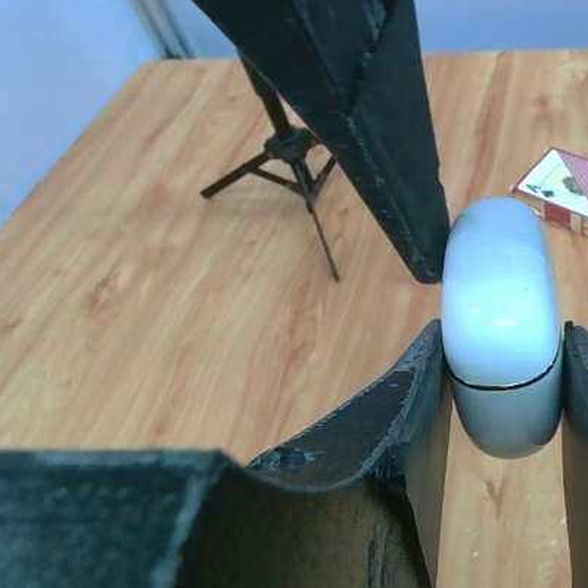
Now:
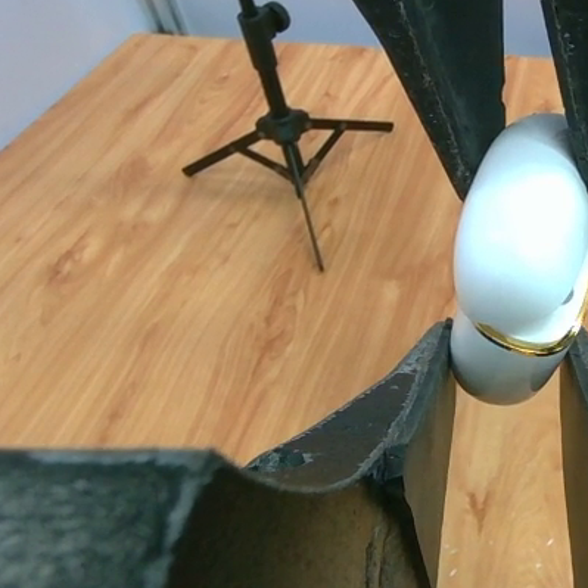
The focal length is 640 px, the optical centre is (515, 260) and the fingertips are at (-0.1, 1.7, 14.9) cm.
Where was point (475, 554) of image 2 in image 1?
[494, 537]
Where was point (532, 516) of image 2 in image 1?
[546, 498]
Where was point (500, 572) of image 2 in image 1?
[518, 551]
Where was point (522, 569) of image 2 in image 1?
[539, 547]
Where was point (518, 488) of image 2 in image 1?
[532, 472]
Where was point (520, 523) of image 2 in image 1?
[535, 505]
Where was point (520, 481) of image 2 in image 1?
[534, 465]
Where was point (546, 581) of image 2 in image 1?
[560, 557]
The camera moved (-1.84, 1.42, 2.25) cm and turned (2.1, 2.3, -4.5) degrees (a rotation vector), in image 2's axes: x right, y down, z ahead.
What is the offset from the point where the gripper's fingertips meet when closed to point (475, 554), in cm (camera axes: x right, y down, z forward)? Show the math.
Match in image 1: (494, 537)
Lens distortion: small
With the camera's turn undone = (494, 537) rotated by (-2.1, -2.3, 4.5) degrees = (445, 563)
Parallax in x = 445 - 475 = -30 px
Pixels from centre = 445 - 515 = -70 px
Depth = (focal length * move right - pixels from centre * move ahead) / parallax = (640 * (-1.84) - (-70) * 2.25) / (-30) = (-1177.6 - (-157.5)) / (-30) = -1020.1 / (-30) = 34.0 cm
Right of the camera = (x - centre x) * depth / focal length = (475 - 515) * 34.0 / 640 = -2.1 cm
Down from the camera = (y - centre y) * depth / focal length = (554 - 260) * 34.0 / 640 = 15.6 cm
From the fingertips = (right, down, depth) - fingertips = (-2.1, 15.6, 34.0) - (-0.1, 1.7, 14.9) = (-2.0, 13.9, 19.1) cm
Between the fingers? no
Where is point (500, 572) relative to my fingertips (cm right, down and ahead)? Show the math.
Match in image 1: (518, 551)
Lens distortion: small
With the camera's turn undone = (518, 551) rotated by (-2.1, -2.3, 4.5) degrees = (468, 578)
Parallax in x = 468 - 500 = -32 px
Pixels from centre = 468 - 515 = -47 px
Depth = (focal length * move right - pixels from centre * move ahead) / parallax = (640 * (-1.84) - (-47) * 2.25) / (-32) = (-1177.6 - (-105.75)) / (-32) = -1071.85 / (-32) = 33.5 cm
Right of the camera = (x - centre x) * depth / focal length = (500 - 515) * 33.5 / 640 = -0.8 cm
Down from the camera = (y - centre y) * depth / focal length = (572 - 260) * 33.5 / 640 = 16.3 cm
From the fingertips = (right, down, depth) - fingertips = (-0.8, 16.3, 33.5) - (-0.1, 1.7, 14.9) = (-0.7, 14.6, 18.6) cm
Between the fingers? no
